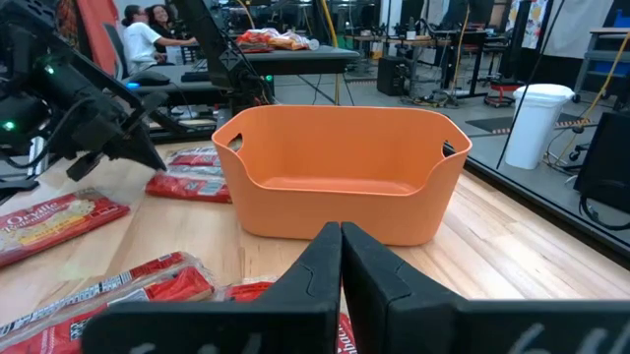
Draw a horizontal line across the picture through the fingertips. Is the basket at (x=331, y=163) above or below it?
The basket at (x=331, y=163) appears above the fingertips in the picture.
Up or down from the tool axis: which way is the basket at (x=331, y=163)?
To aim directly at the basket at (x=331, y=163), the end effector must shift, in its own frame, down.
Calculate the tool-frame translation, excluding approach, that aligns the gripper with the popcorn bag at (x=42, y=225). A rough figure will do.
It's 14 inches left and 5 inches down in the gripper's frame.
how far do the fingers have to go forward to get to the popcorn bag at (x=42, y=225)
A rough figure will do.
That'd be 10 inches.
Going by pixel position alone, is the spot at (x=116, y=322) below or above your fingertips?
The spot at (x=116, y=322) appears below the fingertips in the 2D image.
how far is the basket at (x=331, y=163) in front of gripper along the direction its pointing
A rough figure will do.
The basket at (x=331, y=163) is 15 inches ahead.
